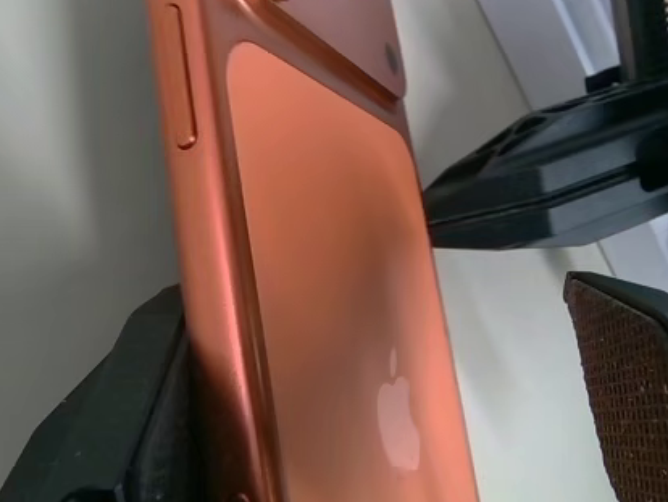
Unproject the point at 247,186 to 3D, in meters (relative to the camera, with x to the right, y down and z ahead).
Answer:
(-0.011, -0.008, 0.079)

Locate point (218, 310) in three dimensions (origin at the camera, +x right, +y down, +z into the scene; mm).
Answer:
(-13, 7, 73)

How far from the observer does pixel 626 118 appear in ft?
0.449

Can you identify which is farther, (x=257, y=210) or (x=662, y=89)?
(x=662, y=89)

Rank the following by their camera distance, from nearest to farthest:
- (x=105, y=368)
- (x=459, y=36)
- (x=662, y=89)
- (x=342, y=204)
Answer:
(x=105, y=368) < (x=342, y=204) < (x=662, y=89) < (x=459, y=36)

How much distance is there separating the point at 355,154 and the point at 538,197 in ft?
0.129

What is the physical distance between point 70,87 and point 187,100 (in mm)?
21

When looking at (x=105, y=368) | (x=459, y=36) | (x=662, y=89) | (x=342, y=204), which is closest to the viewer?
(x=105, y=368)

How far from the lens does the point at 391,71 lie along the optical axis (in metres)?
0.131

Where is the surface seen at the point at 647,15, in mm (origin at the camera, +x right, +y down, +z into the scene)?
(76, -57, 148)

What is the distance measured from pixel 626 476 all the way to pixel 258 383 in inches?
2.02

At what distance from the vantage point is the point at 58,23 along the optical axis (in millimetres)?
87

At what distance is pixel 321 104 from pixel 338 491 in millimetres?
61

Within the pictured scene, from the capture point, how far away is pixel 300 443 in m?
0.077

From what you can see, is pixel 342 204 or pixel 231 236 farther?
pixel 342 204

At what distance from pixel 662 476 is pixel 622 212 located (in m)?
0.074

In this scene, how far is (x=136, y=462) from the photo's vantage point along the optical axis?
0.202ft

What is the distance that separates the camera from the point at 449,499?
116mm

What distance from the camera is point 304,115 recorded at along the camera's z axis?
0.327 feet

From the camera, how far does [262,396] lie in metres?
0.072

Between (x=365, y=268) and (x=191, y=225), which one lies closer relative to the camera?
(x=191, y=225)

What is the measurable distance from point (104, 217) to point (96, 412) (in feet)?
0.094

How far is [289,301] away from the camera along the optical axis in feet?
0.268
